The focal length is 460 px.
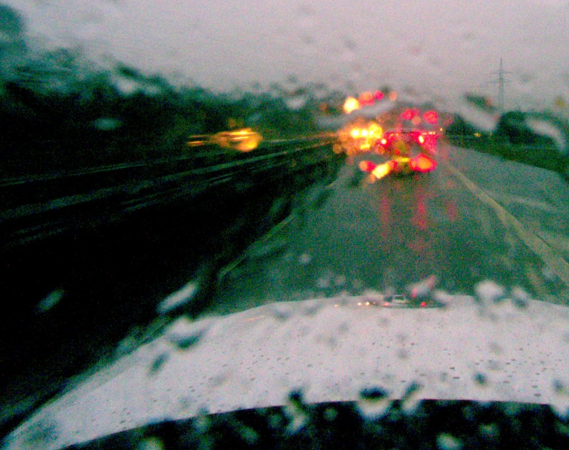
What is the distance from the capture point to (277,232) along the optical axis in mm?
7210

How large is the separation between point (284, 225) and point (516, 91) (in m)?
12.5

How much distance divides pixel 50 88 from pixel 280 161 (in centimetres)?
1880

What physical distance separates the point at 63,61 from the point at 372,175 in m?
20.1

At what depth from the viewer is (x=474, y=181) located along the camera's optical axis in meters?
11.3

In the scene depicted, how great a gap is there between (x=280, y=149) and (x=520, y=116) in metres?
9.86

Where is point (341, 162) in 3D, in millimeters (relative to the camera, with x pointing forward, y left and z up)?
(17395, -2145, 2277)

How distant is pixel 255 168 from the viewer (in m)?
10.7

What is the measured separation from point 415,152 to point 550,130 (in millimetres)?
6877

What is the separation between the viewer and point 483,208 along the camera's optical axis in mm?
8139

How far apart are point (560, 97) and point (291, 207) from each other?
39.9ft

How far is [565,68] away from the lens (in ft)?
47.1

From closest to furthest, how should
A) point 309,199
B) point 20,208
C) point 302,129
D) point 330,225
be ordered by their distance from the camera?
point 20,208, point 330,225, point 309,199, point 302,129

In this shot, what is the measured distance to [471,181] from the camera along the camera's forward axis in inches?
445

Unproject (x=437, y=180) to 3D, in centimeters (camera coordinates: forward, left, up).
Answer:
(1219, -419, 109)

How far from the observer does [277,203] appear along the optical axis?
29.9 feet

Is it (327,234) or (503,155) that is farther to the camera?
(503,155)

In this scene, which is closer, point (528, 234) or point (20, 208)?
point (20, 208)

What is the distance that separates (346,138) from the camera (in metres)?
24.5

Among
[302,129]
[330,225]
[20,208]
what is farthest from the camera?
[302,129]

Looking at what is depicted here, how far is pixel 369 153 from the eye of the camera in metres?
12.7

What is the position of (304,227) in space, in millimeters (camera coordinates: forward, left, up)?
(7156, -335, -35)

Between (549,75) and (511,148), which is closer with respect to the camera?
(549,75)
